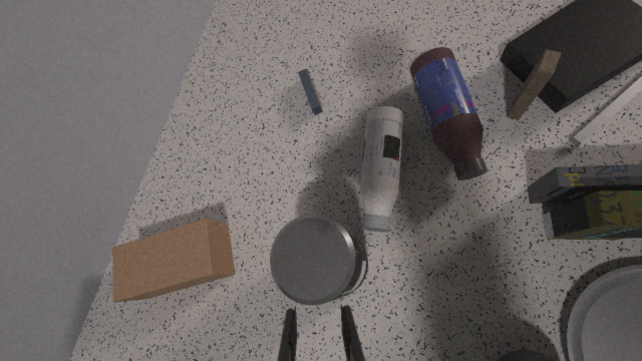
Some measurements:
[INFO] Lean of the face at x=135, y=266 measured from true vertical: 90 degrees
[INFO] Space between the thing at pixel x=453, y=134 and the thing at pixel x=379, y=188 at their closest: 2 cm
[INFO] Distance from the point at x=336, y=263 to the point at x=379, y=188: 11 cm
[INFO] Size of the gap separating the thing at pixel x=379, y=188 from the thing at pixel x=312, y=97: 7 cm
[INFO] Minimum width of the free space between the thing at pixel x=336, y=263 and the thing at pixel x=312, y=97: 16 cm
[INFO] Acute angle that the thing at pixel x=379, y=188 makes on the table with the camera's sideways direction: 82 degrees
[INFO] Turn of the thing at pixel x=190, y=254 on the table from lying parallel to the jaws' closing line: 11 degrees
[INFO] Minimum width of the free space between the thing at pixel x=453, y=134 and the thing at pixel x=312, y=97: 12 cm
